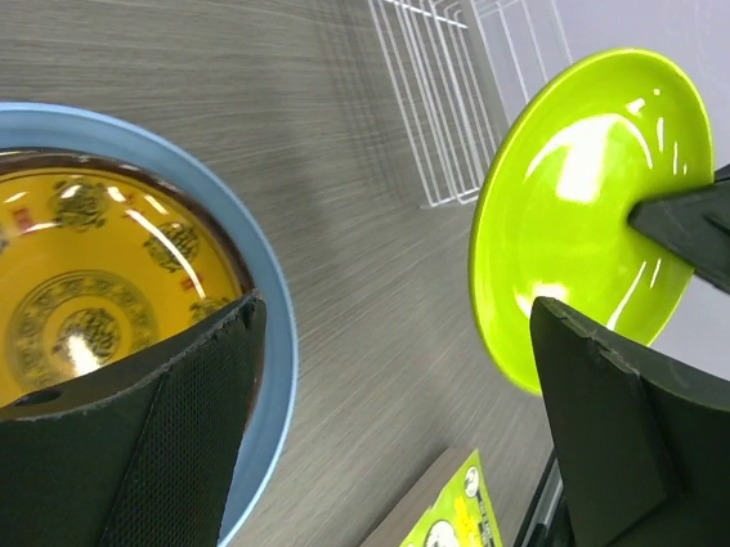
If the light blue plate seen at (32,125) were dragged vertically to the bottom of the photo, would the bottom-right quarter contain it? no
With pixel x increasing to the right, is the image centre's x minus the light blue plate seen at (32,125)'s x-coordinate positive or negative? positive
